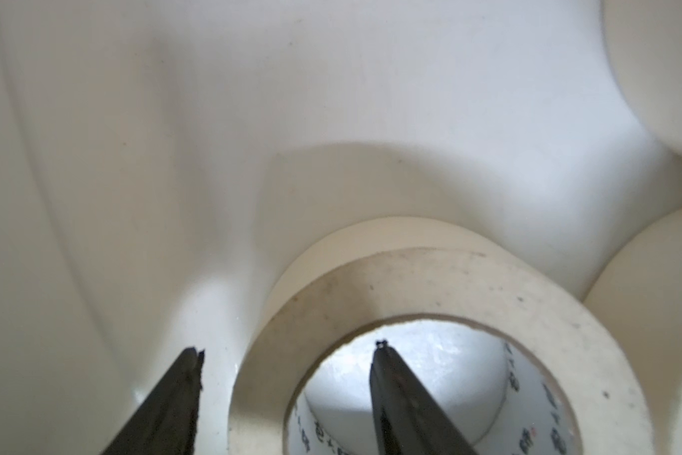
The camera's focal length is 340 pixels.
### can u tell if the art tape roll located at (570, 427) is left or right of gripper
Use a full sentence.
To bring the tool in line with the art tape roll located at (570, 427), nudge it right.

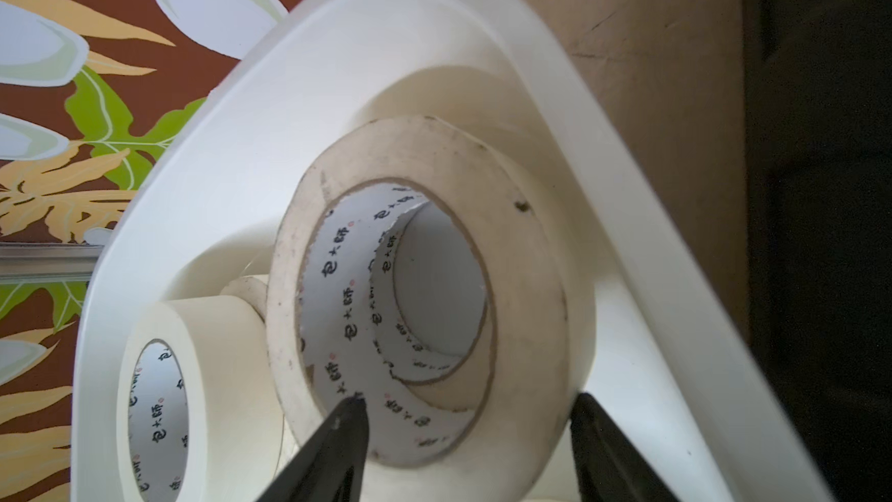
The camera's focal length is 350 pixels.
### can u tell if the art tape roll located at (195, 472) is left or right of gripper
Use a full sentence.
To bring the tool in line with the art tape roll located at (195, 472), nudge it left.

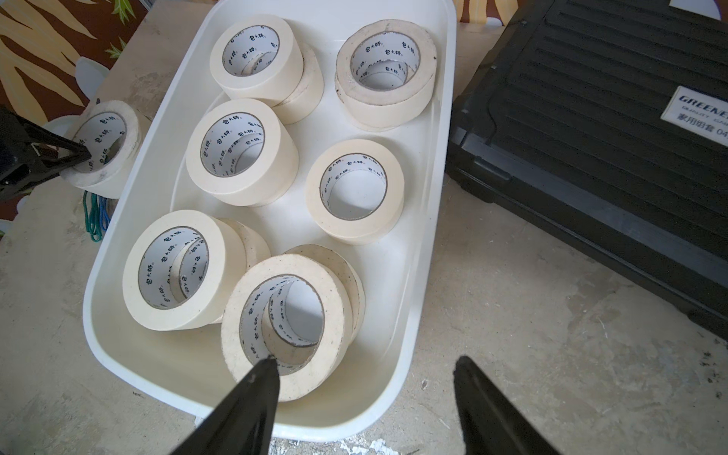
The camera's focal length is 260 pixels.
### can u tell if the art tape roll located at (110, 128) is left or right of gripper
Use a full sentence.
To bring the tool in line with the art tape roll located at (110, 128), nudge it left.

